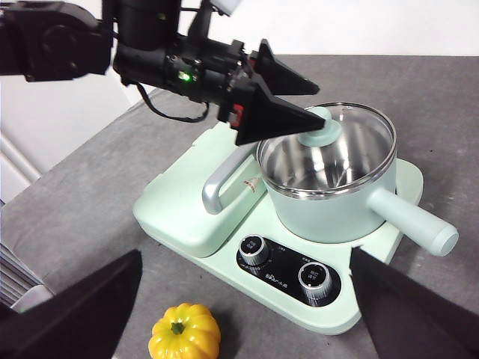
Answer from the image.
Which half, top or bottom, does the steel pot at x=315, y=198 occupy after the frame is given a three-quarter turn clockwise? top
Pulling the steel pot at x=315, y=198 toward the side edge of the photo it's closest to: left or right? right
